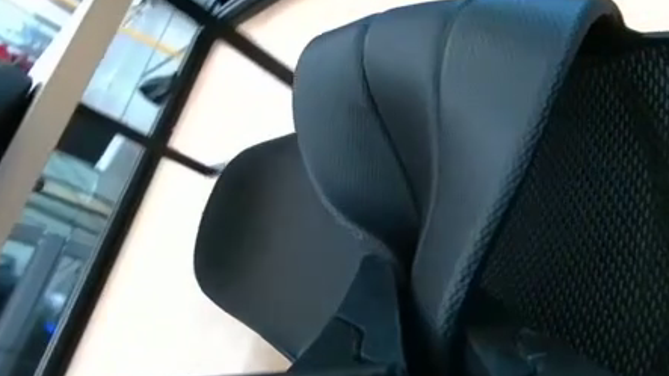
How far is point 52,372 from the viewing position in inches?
19.55

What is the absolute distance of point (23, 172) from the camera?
0.182 m

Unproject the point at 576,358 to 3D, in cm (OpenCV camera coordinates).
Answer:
(3.2, 2.2, 6.1)

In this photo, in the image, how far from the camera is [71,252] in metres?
2.300

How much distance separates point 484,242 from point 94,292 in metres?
0.542

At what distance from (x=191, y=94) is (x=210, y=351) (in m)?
0.368

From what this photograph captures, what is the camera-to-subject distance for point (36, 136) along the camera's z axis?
0.186m

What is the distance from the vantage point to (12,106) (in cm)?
18.1

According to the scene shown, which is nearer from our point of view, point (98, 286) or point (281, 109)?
point (281, 109)

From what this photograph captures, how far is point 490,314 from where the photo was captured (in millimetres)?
75

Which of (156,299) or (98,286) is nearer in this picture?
(156,299)

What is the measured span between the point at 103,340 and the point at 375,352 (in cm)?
45.9

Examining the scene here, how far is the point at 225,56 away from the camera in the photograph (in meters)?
0.550

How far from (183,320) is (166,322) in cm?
2.8

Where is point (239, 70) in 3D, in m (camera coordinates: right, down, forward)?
(-0.093, -0.116, 0.493)

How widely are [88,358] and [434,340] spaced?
47.2cm

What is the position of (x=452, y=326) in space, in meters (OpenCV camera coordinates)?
(0.018, 0.022, 0.075)

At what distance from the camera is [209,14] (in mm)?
223

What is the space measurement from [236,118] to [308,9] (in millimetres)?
114

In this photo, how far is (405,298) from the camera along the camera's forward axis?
0.288 feet
